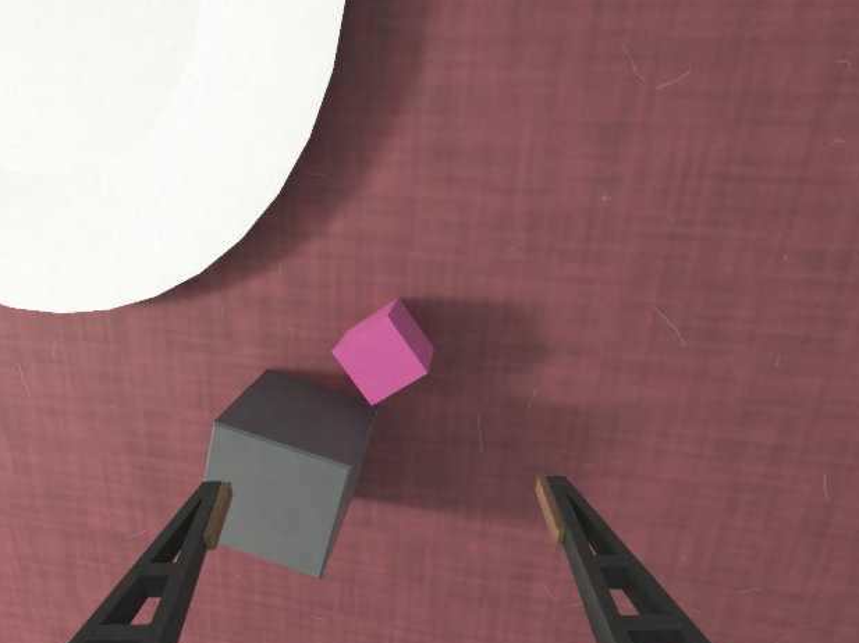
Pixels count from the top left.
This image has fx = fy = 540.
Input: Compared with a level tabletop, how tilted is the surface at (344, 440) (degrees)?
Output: 90 deg
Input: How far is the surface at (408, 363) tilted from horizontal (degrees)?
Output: 1 deg
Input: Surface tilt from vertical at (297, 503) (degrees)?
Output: 90 deg
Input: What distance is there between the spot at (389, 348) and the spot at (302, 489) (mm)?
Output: 59 millimetres
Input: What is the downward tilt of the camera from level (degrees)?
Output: 72 deg
